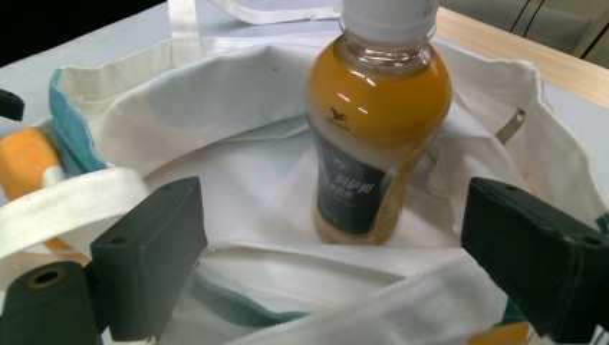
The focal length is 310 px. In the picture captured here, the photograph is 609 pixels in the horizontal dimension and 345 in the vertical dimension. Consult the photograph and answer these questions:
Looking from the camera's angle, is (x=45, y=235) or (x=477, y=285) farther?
(x=45, y=235)

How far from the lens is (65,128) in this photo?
0.180m

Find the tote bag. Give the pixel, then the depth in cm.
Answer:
(216,108), 22.7 cm

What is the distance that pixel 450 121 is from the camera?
0.174 meters

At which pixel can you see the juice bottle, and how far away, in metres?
(377, 135), 0.114 metres

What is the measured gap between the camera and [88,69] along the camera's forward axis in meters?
0.203

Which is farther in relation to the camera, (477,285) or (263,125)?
(263,125)

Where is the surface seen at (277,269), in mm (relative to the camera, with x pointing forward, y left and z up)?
(155, 13, -48)

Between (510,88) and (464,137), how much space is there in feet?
0.106

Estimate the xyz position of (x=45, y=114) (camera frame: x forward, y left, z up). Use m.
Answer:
(0.299, 0.250, 0.056)

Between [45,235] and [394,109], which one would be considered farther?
[45,235]

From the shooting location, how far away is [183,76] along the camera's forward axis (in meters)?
0.200

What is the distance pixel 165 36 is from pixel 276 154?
0.759 feet

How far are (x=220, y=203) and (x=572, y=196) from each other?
0.208 meters

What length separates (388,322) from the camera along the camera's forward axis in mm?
103

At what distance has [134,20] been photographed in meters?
0.394

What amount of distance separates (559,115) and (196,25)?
1.091 ft

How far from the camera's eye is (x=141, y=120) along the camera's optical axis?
214 mm

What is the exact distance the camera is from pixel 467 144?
6.82 inches
